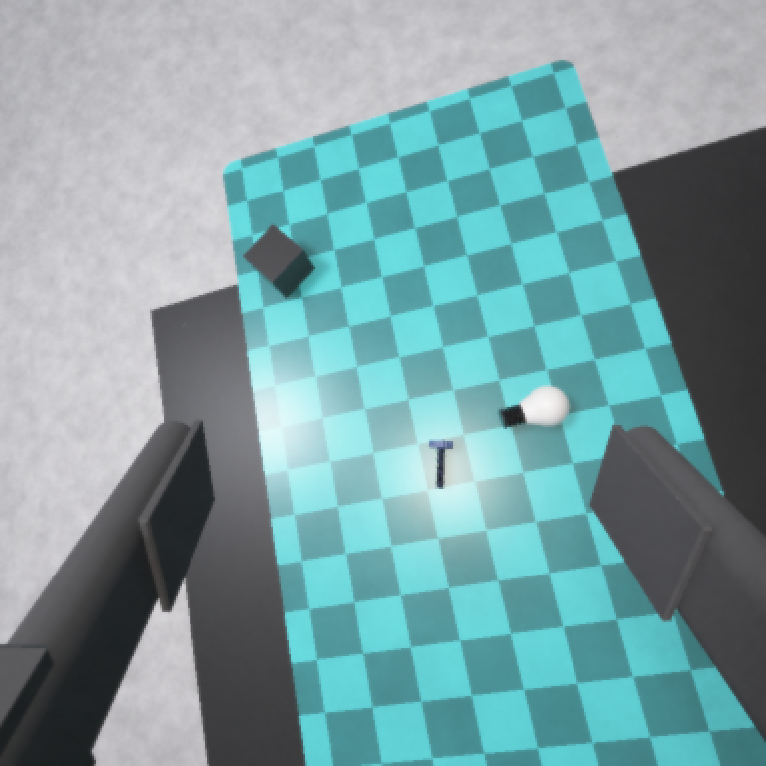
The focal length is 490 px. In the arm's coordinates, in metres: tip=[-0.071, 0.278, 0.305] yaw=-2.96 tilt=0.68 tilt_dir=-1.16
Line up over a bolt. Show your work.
Bolt: at (439, 459)
Where the gripper would land if it went straight down: (436, 473)
Offset right in the image ~ 0.002 m
Offset up in the image ~ 0.012 m
Image right, in the arm's axes = (cos(yaw), sin(yaw)) = (cos(-2.96), sin(-2.96)) = (-0.984, -0.181)
Image up, in the arm's axes = (-sin(yaw), cos(yaw)) = (0.181, -0.984)
Move = offset right * image right + offset up * image up = 0.002 * (-0.984, -0.181) + 0.012 * (0.181, -0.984) = (0.000, -0.012) m
Goal = tip + move = (-0.071, 0.278) + (0.000, -0.012) = (-0.071, 0.266) m
Distance to move = sqrt(0.000**2 + (-0.012)**2) = 0.012 m
Lined up to begin with (within 0.02 m)? 0.012 < 0.02, so yes
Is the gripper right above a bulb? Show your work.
Bulb: at (537, 409)
Where the gripper would land if it went straight down: (436, 473)
Offset right in the image ~ 0.076 m
Offset up in the image ~ 0.049 m
Image right, in the arm's axes = (cos(yaw), sin(yaw)) = (cos(-2.96), sin(-2.96)) = (-0.984, -0.181)
Image up, in the arm's axes = (-sin(yaw), cos(yaw)) = (0.181, -0.984)
Move = offset right * image right + offset up * image up = 0.076 * (-0.984, -0.181) + 0.049 * (0.181, -0.984) = (-0.066, -0.062) m
Goal = tip + move = (-0.071, 0.278) + (-0.066, -0.062) = (-0.137, 0.216) m
Distance to move = sqrt((-0.066)**2 + (-0.062)**2) = 0.091 m
Lined up (within 0.02 m)? 0.091 >= 0.02, so no
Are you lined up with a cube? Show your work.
Cube: at (280, 262)
Where the gripper would land if it went straight down: (436, 473)
Offset right in the image ~ -0.131 m
Offset up in the image ~ 0.180 m
Image right, in the arm's axes = (cos(yaw), sin(yaw)) = (cos(-2.96), sin(-2.96)) = (-0.984, -0.181)
Image up, in the arm's axes = (-sin(yaw), cos(yaw)) = (0.181, -0.984)
Move = offset right * image right + offset up * image up = -0.131 * (-0.984, -0.181) + 0.180 * (0.181, -0.984) = (0.161, -0.153) m
Goal = tip + move = (-0.071, 0.278) + (0.161, -0.153) = (0.090, 0.125) m
Distance to move = sqrt(0.161**2 + (-0.153)**2) = 0.222 m
Lined up (within 0.02 m)? 0.222 >= 0.02, so no
